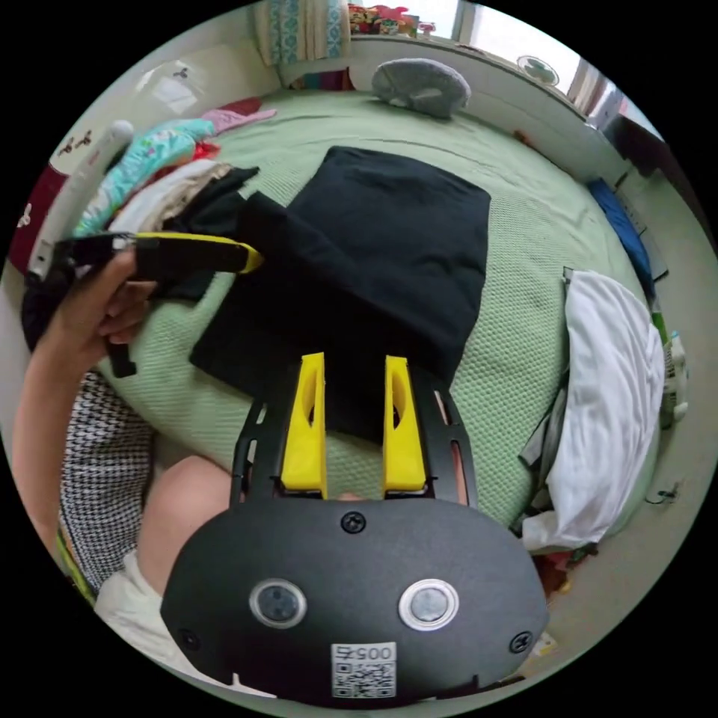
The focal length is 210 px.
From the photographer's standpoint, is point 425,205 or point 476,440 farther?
point 425,205

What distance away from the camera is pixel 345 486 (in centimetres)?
16.6

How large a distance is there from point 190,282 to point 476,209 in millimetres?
422

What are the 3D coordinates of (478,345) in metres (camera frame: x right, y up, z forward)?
(0.123, 0.018, 0.198)

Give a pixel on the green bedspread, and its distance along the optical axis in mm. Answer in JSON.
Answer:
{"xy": [523, 224], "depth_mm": 245}

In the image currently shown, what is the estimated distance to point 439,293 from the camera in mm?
204

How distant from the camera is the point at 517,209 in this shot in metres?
0.255

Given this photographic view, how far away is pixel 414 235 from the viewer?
22.1 cm

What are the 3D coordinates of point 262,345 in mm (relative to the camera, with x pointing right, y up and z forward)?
(-97, 17, 190)

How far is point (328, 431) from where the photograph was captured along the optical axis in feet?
0.581

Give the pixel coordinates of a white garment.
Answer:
(612, 374)

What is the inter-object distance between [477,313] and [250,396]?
249 mm

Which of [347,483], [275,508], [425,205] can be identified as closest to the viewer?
[275,508]

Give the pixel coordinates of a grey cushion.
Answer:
[422,81]

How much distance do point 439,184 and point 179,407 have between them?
48.1cm

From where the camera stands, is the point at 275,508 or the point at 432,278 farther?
the point at 432,278

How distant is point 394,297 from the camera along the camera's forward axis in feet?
0.658

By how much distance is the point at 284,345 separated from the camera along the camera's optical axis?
0.624 feet

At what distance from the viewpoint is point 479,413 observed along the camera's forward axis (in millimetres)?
184

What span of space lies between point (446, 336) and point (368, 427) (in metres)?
0.111
